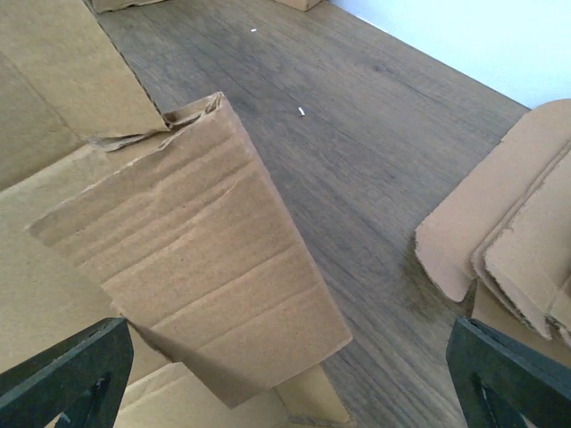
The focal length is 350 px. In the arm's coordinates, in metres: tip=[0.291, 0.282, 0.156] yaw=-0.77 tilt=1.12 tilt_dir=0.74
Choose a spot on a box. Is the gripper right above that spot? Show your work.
Box: pixel (50, 299)
Where the gripper would land: (262, 420)
Error right in the picture: about -0.080 m
Error up in the picture: about 0.017 m
Picture right, in the arm's axes = (cos(yaw), sin(yaw)) = (cos(-0.77), sin(-0.77)) = (0.718, -0.696)
Picture up, in the arm's axes = (-sin(yaw), cos(yaw)) = (0.696, 0.718)
Move = error right * picture right + error up * picture up = -0.080 * (0.718, -0.696) + 0.017 * (0.696, 0.718) = (-0.046, 0.068) m
New position = tip + move = (0.291, 0.282) + (-0.046, 0.068) = (0.245, 0.350) m
Distance to move = sqrt((-0.046)^2 + 0.068^2) = 0.082 m
Lined up (within 0.02 m)? 0.082 >= 0.02, so no
